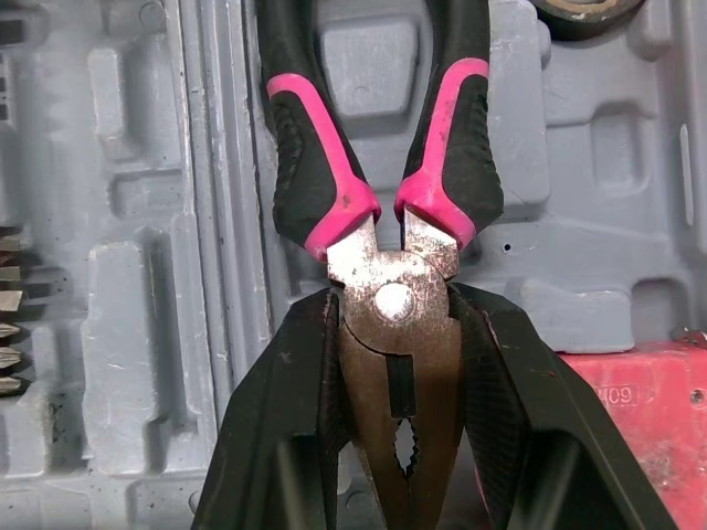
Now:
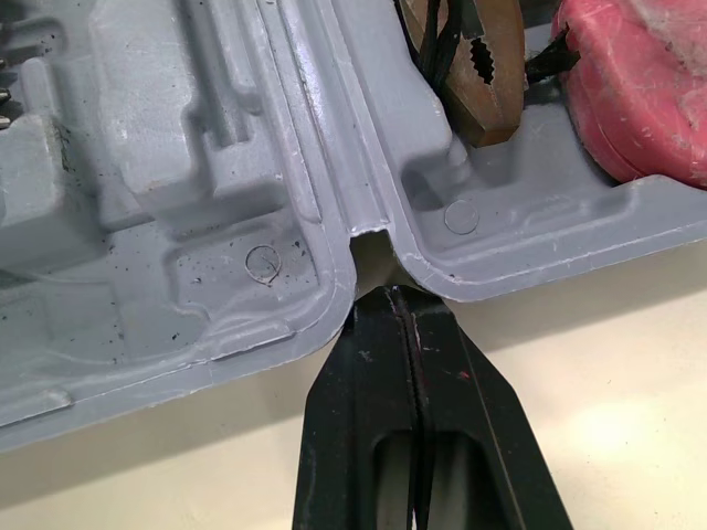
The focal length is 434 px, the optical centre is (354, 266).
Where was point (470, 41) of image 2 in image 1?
moved
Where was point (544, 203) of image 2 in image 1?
out of view
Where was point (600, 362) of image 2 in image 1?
out of view
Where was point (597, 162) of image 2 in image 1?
out of view
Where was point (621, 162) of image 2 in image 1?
out of view
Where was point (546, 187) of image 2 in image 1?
out of view
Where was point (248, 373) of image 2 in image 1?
out of view
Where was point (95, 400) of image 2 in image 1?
out of view
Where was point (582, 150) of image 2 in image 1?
out of view
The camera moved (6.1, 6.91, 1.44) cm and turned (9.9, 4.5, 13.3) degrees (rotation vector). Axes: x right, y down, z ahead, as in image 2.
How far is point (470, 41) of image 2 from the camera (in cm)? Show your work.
Match in image 1: it moved, so can't triangulate
Depth ≈ 9.7 cm
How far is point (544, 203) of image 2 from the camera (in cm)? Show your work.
Match in image 1: out of view, so can't triangulate
Depth ≈ 10.4 cm
